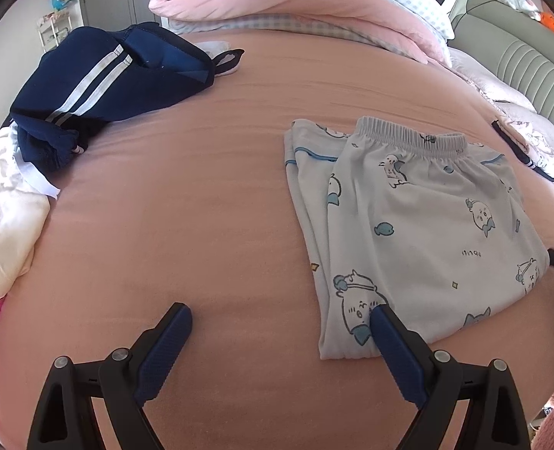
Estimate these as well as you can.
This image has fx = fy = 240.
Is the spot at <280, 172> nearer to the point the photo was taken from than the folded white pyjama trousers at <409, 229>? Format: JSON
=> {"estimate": false}
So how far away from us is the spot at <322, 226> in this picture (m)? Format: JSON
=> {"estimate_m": 0.136}
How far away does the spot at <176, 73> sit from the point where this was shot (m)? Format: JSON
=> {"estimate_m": 0.238}
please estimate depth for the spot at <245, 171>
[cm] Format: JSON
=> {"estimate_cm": 17.2}
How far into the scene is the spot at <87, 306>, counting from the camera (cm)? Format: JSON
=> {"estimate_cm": 10.7}
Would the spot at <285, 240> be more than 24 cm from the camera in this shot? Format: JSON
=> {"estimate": false}
